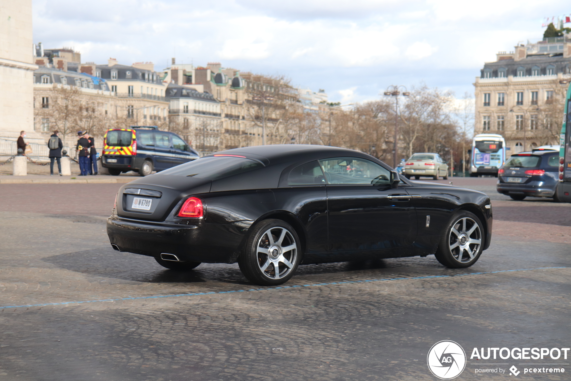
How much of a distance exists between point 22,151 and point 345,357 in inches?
1074

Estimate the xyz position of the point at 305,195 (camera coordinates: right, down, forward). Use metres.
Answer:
(0.20, 0.05, 7.04)

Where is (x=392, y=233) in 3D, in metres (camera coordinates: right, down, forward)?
(1.12, 0.45, 7.61)

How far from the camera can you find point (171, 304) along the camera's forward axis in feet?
19.8

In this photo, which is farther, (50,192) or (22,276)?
(50,192)

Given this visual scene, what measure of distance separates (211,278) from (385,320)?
238 centimetres

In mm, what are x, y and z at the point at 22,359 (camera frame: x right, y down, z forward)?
(-1585, 1018, 4387)

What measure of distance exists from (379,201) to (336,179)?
535 millimetres

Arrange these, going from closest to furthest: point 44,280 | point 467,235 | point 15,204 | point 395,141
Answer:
point 44,280, point 467,235, point 15,204, point 395,141

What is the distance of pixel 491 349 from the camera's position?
4742mm

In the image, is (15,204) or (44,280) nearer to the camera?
(44,280)

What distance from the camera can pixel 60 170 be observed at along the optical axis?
2984cm

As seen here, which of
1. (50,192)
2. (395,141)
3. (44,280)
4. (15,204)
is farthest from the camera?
(395,141)

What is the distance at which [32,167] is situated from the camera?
33.7 meters

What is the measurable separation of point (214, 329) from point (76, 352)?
102 centimetres

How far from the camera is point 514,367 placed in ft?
14.4

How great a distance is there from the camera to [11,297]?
6.21 m

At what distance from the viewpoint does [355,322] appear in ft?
17.9

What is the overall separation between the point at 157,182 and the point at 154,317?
1.77 metres

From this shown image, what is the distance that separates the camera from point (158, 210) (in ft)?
22.0

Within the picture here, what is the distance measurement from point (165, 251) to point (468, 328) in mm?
2768

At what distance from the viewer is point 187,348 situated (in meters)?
4.68

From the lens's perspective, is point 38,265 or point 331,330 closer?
point 331,330
